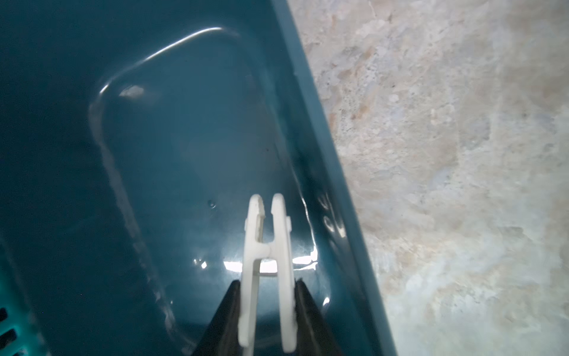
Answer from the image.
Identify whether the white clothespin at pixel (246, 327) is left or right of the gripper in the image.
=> left
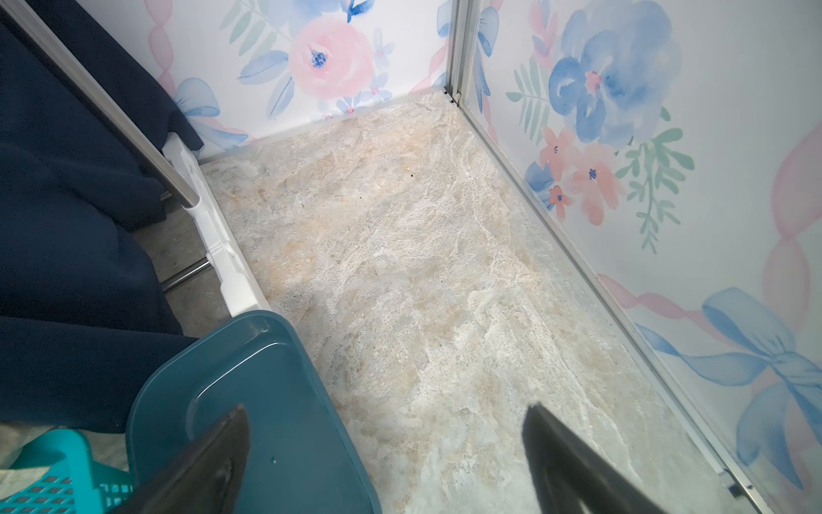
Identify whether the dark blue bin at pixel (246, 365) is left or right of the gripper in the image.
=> left
